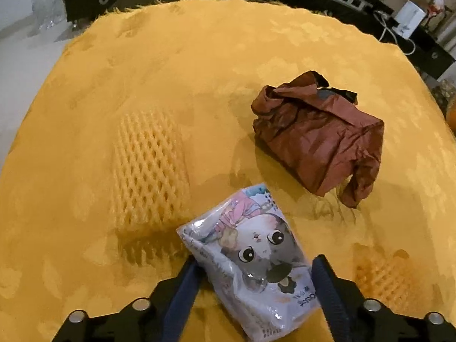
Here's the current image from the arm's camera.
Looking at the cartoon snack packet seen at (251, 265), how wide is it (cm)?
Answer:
4.8 cm.
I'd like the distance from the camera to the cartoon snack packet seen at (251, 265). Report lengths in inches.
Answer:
4.1 in.
